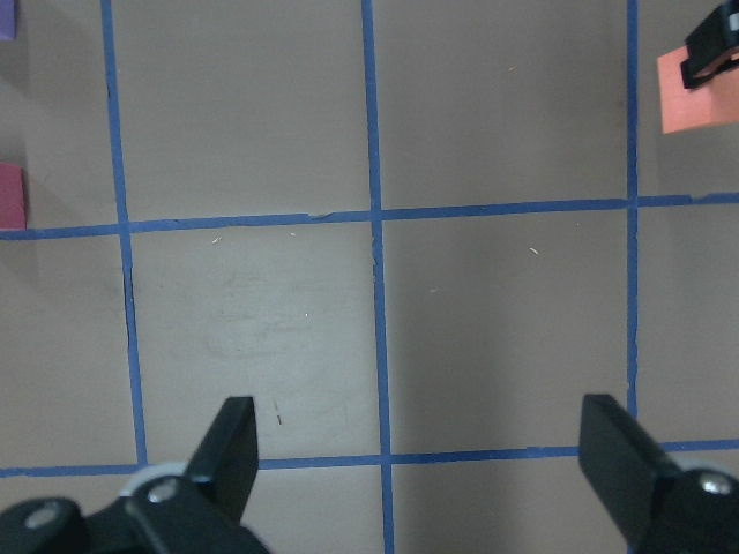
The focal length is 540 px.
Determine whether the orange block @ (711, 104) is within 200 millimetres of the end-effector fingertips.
No.
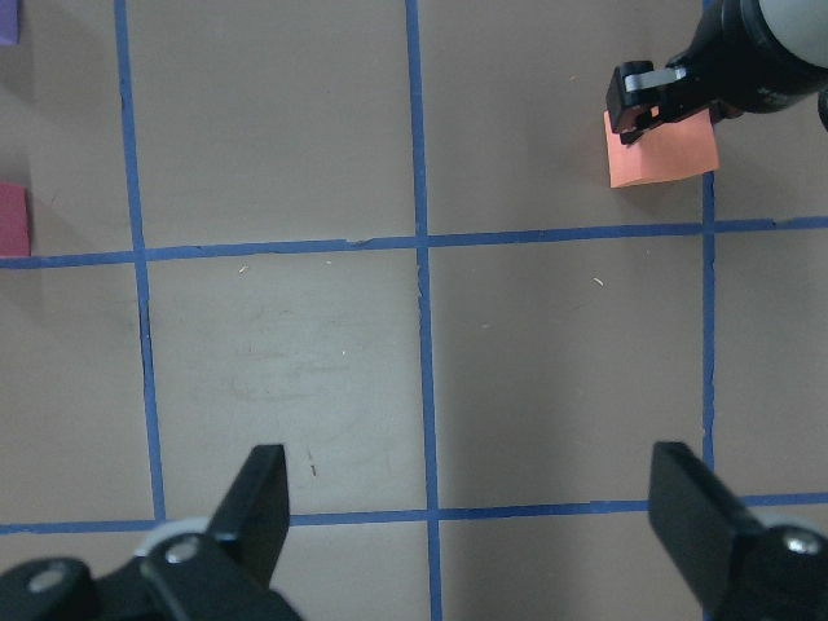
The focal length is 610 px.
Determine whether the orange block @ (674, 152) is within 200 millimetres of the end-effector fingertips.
No.
